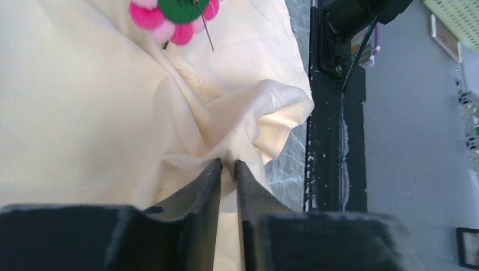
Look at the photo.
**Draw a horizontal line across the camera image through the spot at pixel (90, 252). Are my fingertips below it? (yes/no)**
No.

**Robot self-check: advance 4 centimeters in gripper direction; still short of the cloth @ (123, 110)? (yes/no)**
yes

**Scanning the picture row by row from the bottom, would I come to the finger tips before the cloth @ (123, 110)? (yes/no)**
Yes.

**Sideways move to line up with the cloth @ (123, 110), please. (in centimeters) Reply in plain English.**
Maybe 9.9 centimeters left.

